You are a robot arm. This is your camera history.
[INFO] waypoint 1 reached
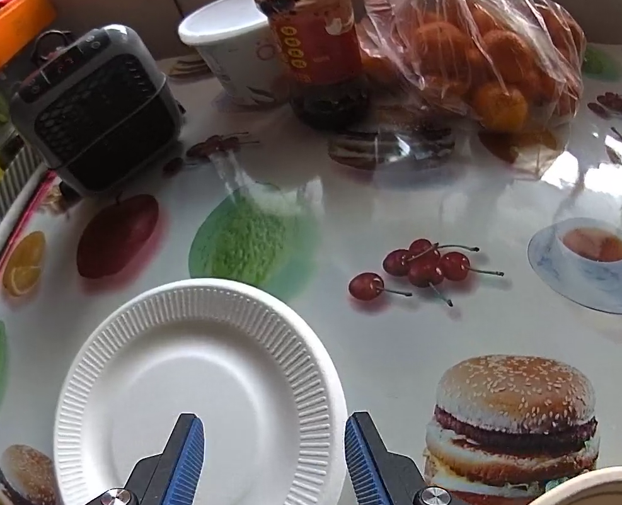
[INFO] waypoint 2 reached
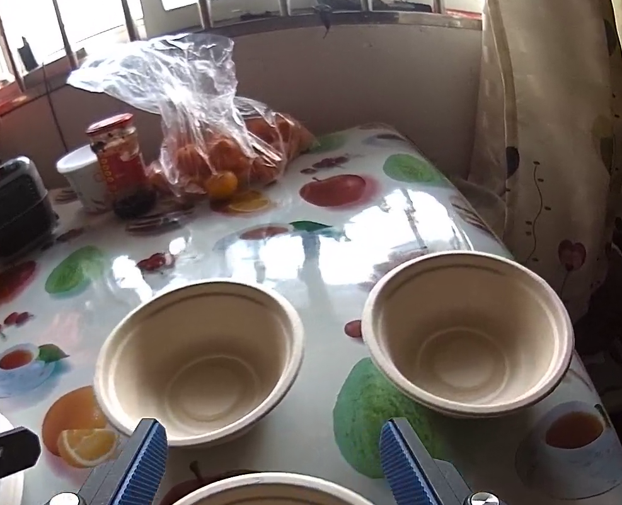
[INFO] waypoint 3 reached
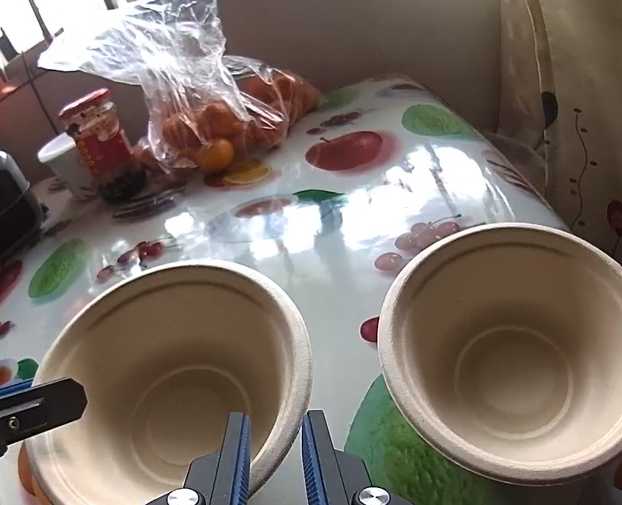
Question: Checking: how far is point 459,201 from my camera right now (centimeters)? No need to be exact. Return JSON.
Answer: {"answer_cm": 29}

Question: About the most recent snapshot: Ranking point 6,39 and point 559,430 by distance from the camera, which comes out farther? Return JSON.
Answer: {"answer": "point 6,39"}

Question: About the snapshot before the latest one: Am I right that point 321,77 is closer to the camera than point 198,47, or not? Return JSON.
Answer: {"answer": false}

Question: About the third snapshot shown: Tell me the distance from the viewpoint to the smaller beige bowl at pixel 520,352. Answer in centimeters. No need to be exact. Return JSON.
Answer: {"answer_cm": 18}

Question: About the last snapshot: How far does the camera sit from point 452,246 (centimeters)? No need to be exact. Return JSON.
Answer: {"answer_cm": 19}

